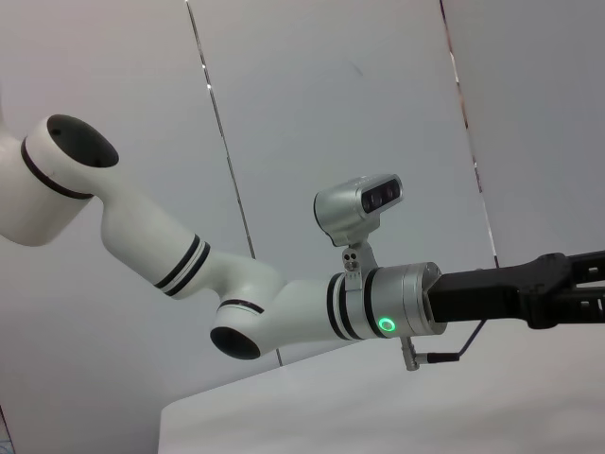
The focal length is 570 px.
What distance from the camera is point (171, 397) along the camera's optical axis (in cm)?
88.1

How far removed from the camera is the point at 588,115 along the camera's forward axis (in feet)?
2.348

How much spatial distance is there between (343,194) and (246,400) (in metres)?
0.420

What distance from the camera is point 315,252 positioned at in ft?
3.023

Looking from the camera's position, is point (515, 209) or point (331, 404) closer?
point (331, 404)

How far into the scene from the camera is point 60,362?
84.6cm

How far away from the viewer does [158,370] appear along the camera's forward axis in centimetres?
87.5

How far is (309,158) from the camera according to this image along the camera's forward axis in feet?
2.991

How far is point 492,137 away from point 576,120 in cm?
18.5

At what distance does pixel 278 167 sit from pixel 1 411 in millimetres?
539

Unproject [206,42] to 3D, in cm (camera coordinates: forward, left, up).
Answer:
(86.5, 15.4, 28.0)

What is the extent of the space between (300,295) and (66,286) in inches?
18.07

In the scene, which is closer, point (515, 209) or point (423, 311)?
point (423, 311)

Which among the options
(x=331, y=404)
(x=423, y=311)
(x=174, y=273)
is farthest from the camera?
(x=331, y=404)

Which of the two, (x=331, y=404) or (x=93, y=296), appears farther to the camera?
(x=93, y=296)

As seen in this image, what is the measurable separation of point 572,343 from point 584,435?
234 millimetres

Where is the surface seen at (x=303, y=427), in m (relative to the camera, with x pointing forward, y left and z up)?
(0.649, 0.005, -0.225)

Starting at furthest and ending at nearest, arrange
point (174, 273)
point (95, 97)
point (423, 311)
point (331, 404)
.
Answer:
point (95, 97)
point (331, 404)
point (174, 273)
point (423, 311)

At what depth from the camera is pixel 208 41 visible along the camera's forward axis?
866mm

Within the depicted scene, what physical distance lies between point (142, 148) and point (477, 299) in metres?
0.581

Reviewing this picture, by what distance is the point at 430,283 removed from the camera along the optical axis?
18.67 inches

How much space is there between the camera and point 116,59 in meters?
0.838

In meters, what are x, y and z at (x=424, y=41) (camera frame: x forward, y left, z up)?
(0.945, -0.190, 0.307)
